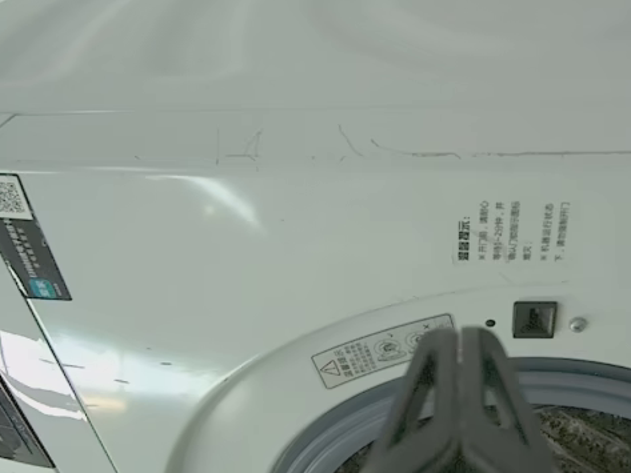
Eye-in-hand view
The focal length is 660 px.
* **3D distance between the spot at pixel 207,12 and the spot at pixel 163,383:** 25.4 centimetres
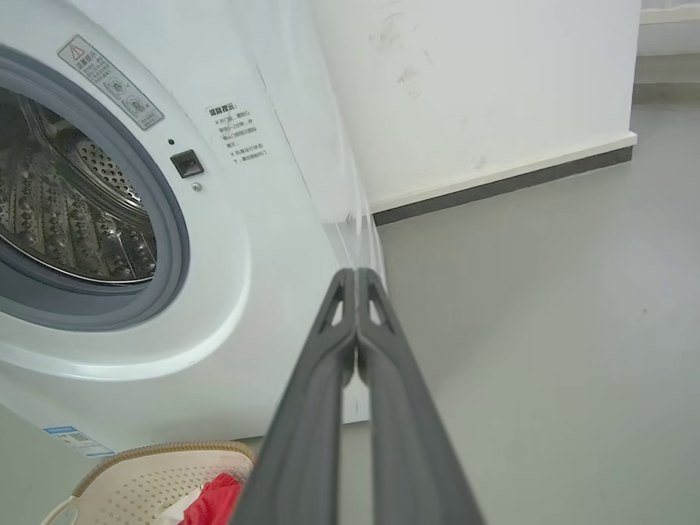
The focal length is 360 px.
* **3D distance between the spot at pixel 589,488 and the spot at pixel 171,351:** 56.8 centimetres
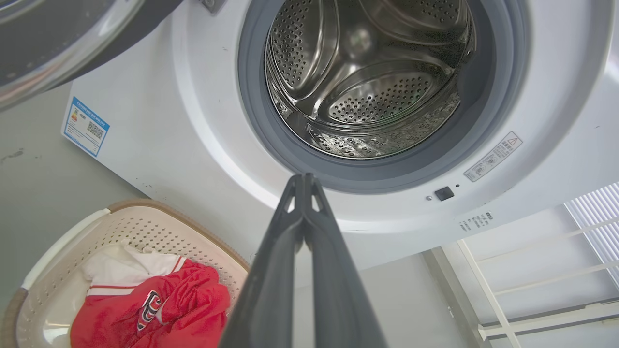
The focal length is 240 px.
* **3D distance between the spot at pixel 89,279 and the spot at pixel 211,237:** 19.7 centimetres
